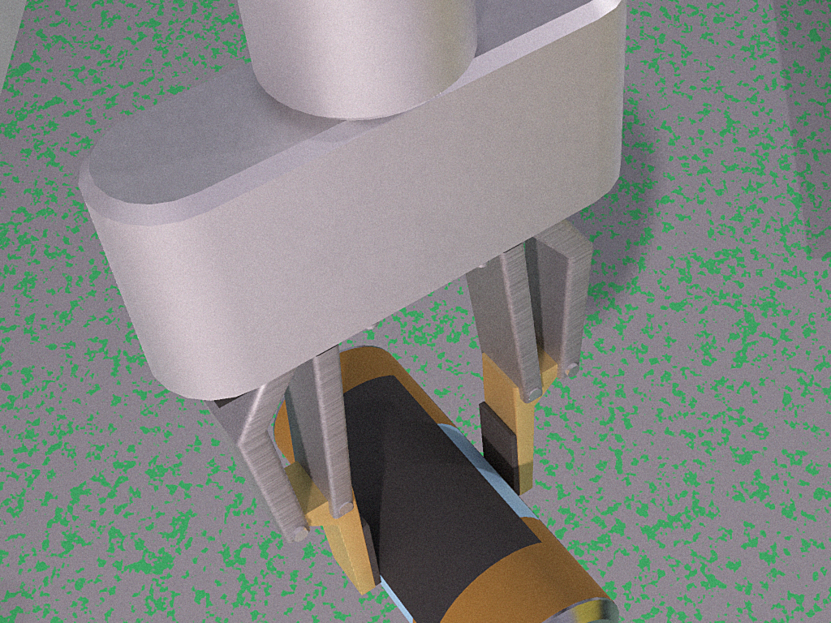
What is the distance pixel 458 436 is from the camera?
416mm

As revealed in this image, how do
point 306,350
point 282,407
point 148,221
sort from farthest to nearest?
point 282,407, point 306,350, point 148,221

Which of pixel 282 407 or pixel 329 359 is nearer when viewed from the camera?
pixel 329 359

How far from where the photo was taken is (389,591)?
0.397m

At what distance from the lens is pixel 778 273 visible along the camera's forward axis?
0.609 metres

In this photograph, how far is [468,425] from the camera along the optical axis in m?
0.572

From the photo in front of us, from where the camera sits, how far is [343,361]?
43.1cm

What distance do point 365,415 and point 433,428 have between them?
0.91 inches

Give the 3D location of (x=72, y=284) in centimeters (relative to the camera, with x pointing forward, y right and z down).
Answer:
(60.4, -16.7, -1.3)

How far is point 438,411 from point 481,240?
129mm

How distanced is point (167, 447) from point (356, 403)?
179 millimetres

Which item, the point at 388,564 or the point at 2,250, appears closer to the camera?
the point at 388,564

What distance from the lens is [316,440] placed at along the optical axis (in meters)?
0.339

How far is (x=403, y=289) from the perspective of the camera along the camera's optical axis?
0.987 feet

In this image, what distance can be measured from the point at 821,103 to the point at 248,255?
18.62 inches

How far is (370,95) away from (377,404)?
180 mm

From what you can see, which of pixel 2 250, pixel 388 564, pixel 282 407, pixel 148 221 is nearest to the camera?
pixel 148 221

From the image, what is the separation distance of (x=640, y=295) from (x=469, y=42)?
1.173 feet

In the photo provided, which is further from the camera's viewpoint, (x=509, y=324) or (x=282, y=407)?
(x=282, y=407)

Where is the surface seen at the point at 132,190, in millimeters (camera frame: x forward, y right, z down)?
(253, -57, -25)

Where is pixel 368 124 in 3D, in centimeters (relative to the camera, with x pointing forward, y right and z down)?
(26.3, -1.0, -4.0)

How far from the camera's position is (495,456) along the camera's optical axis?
41.3cm

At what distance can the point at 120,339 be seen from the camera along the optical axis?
59.1 cm
